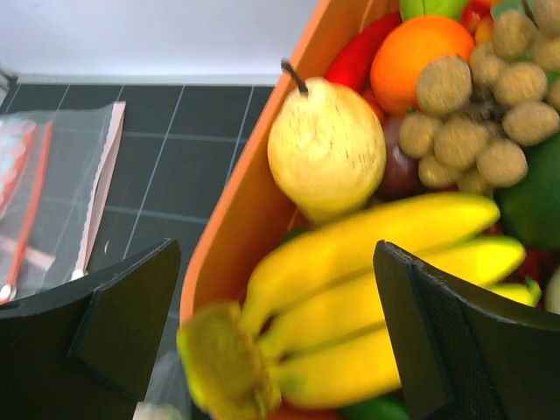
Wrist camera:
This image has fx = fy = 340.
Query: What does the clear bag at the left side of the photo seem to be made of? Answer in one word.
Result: Plastic
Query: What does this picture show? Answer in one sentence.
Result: A gripper with two dark fingers reaches over an orange container filled with fruit and vegetables, including a bunch of bananas and a pear, with dark tiles and a clear bag off to the left.
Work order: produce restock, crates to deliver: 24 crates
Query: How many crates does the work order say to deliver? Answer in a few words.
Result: 24 crates
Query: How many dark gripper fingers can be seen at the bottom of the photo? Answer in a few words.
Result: Two gripper fingers
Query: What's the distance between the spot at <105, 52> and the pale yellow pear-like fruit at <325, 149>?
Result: roughly 455 millimetres
